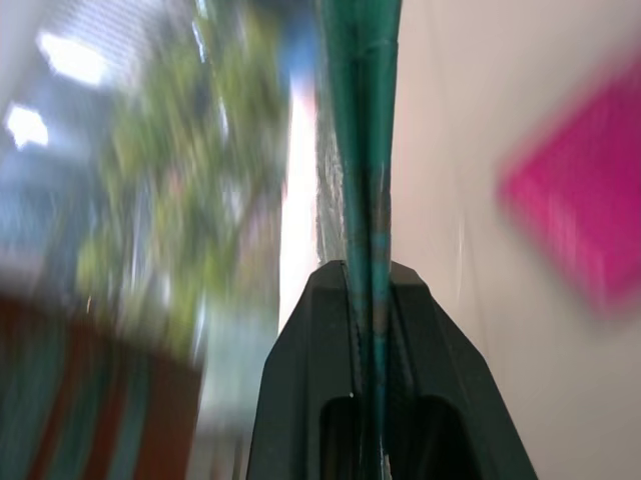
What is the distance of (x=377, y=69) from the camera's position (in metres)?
0.061

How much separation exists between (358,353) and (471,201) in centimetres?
36.5

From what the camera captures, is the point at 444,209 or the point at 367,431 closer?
the point at 367,431

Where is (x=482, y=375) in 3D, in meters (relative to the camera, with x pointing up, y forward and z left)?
(-0.021, 0.061, -0.025)

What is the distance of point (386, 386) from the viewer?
0.220 feet

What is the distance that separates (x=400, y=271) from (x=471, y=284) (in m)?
0.321

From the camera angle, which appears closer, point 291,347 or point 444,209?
point 291,347

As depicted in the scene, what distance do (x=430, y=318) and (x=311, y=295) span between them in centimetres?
2.1

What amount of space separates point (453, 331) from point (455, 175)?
15.07 inches

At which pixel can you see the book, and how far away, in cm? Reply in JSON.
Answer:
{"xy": [361, 120], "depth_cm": 6.4}

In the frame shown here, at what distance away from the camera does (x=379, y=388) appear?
0.067 metres

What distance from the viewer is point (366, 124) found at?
64 millimetres

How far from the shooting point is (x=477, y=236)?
14.85 inches

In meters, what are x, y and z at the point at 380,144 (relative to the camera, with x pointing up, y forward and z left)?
(0.016, 0.064, -0.010)

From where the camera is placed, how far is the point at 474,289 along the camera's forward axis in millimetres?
366

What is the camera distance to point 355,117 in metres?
0.064

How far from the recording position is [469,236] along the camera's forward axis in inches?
15.15
